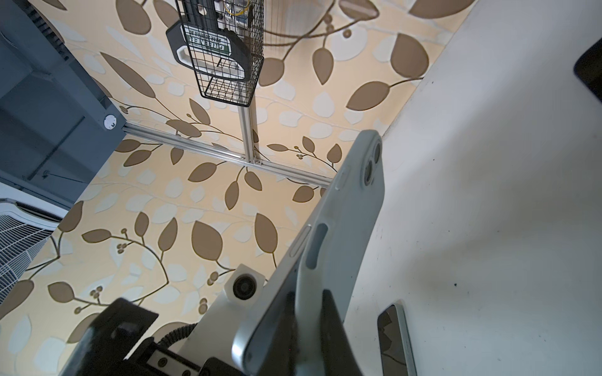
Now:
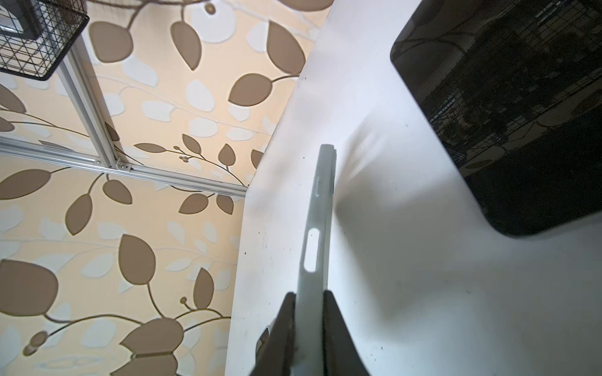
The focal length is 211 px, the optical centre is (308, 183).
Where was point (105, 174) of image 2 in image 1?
[245, 167]
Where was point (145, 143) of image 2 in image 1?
[275, 143]
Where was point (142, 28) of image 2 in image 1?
[292, 57]
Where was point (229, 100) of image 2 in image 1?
[347, 106]
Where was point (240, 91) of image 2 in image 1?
[357, 98]
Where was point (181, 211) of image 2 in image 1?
[294, 199]
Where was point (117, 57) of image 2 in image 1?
[271, 81]
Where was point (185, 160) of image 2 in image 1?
[300, 157]
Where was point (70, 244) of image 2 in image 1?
[228, 216]
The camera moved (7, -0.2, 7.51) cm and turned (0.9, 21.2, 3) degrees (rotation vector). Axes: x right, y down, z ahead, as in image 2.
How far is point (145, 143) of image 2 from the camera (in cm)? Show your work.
In image 1: (275, 143)
Lens distortion: small
Without the rotation = (275, 143) rotated by (-0.9, -21.2, -3) degrees = (184, 145)
Disparity in x = 184 - 145 = 39 px
Pixels from centre = 184 - 308 = -124 px
Depth = (focal length · move right - pixels from centre · move ahead) / disparity = (211 · 7 - (-124) · 7.51) / 39 = (1477 - (-931.24)) / 39 = 2408.24 / 39 = 61.7 cm
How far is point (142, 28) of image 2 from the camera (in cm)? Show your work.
In image 1: (292, 57)
Lens distortion: small, but non-square pixels can throw off triangulation
Depth by eye ≈ 37.6 cm
